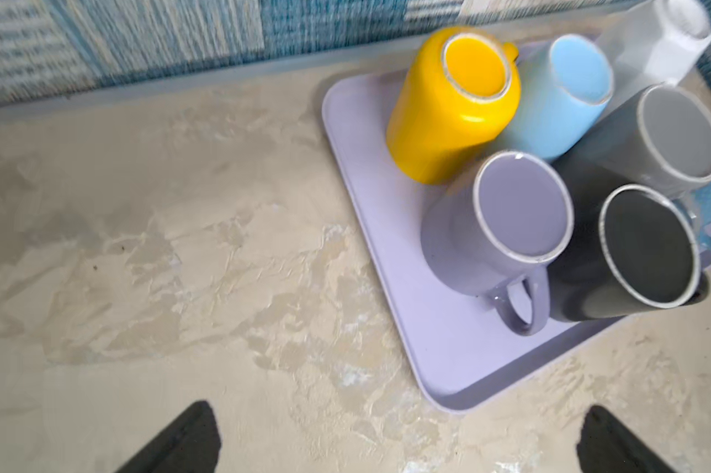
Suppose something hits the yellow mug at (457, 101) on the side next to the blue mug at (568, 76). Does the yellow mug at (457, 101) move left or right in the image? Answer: Left
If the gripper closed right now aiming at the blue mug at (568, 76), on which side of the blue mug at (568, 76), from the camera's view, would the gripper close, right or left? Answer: Left
